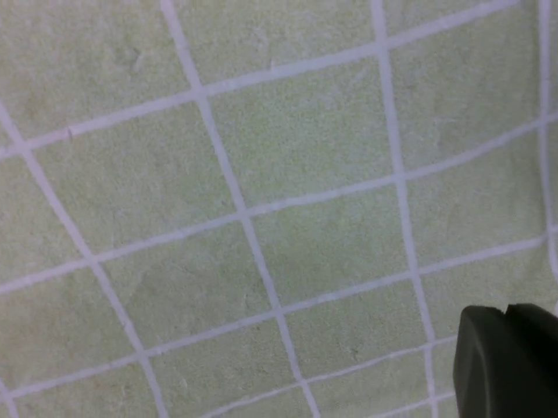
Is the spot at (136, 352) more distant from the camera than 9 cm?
Yep
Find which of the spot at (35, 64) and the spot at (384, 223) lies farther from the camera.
The spot at (384, 223)
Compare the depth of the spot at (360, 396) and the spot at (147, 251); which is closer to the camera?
The spot at (147, 251)
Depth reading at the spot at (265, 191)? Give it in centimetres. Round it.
16 cm
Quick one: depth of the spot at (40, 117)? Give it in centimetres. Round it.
13 cm
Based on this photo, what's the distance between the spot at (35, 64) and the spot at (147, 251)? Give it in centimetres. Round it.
6 cm
